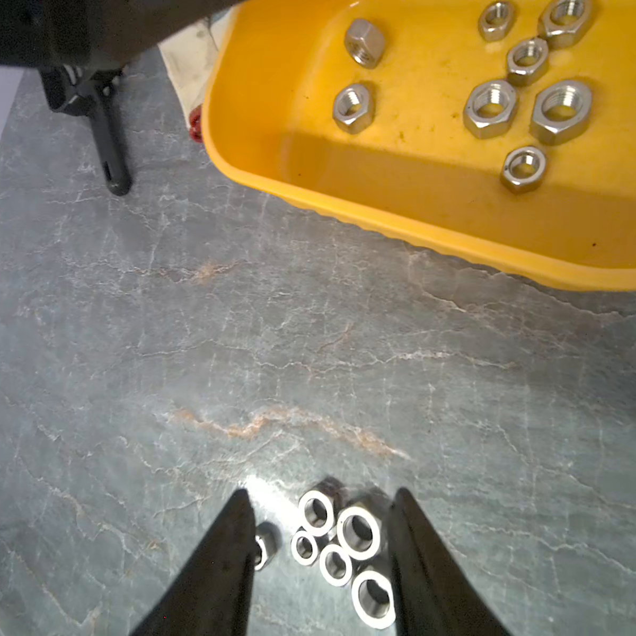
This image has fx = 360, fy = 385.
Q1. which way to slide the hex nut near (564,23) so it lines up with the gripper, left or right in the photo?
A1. left

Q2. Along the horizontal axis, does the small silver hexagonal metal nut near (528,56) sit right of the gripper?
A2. yep

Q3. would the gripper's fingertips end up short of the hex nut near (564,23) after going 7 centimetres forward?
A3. yep

